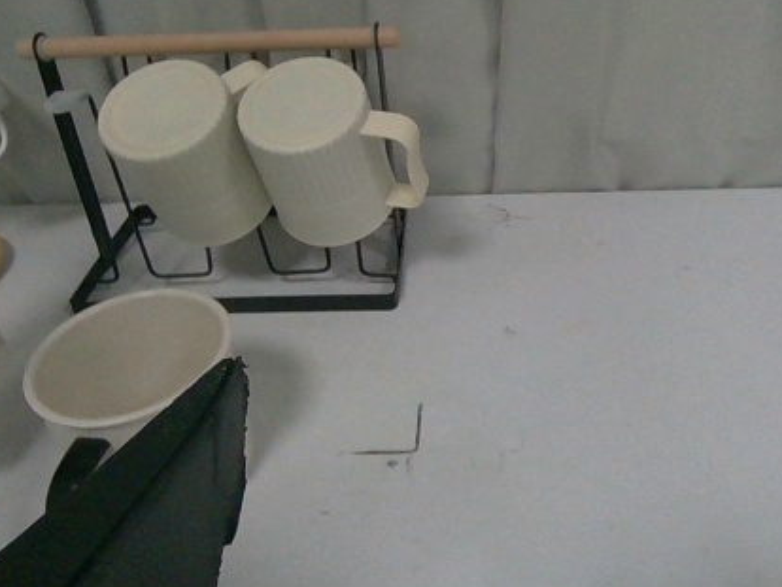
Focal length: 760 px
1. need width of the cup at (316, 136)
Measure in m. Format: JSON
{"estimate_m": 0.087}
